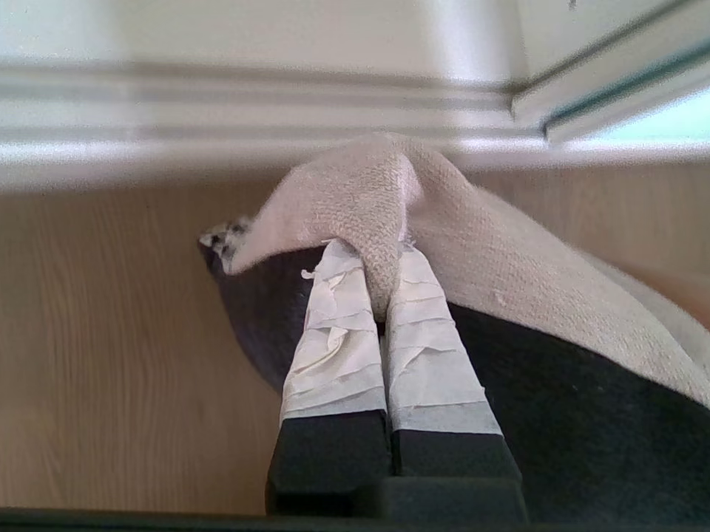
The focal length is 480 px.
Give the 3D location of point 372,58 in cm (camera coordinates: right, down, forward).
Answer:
(2.1, -26.1, 60.8)

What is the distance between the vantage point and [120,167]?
0.486m

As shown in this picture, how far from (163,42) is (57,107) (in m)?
0.127

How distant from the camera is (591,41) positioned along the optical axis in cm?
58.4

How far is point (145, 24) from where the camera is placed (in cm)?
48.1

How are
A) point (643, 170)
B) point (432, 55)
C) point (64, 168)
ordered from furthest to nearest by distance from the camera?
1. point (643, 170)
2. point (432, 55)
3. point (64, 168)

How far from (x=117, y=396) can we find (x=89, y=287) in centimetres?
11.9

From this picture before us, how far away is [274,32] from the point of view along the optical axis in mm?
549

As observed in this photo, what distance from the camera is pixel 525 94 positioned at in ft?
2.200

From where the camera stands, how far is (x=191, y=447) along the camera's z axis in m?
0.521

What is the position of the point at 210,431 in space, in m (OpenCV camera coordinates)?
(-0.165, 0.189, 0.533)

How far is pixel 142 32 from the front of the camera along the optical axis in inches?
18.84

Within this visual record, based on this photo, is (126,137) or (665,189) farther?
(665,189)

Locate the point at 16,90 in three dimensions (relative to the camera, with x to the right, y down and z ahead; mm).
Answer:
(-313, -162, 423)

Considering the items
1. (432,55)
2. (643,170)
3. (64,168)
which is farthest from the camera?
(643,170)

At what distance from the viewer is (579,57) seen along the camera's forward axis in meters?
0.596

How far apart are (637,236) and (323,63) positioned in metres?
0.723

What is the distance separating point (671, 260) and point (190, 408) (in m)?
0.975

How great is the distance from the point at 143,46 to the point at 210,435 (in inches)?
16.65

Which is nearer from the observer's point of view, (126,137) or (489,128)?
(126,137)

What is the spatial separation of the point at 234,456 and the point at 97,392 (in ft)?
0.551

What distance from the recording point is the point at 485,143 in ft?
2.298
